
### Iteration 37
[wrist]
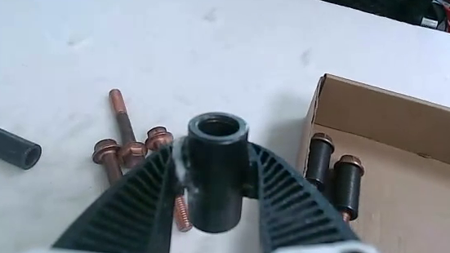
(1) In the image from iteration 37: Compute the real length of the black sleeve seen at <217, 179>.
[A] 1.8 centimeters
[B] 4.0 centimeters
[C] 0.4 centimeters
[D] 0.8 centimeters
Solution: [B] 4.0 centimeters
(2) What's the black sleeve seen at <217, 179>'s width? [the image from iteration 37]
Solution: 2.4 centimeters

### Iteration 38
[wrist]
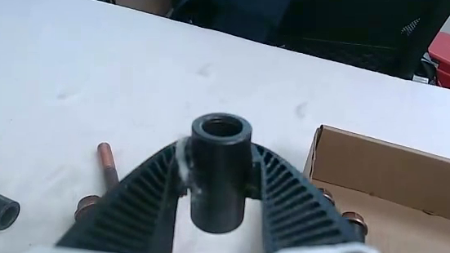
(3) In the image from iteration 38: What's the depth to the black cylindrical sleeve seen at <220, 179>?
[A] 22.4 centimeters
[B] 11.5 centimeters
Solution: [B] 11.5 centimeters
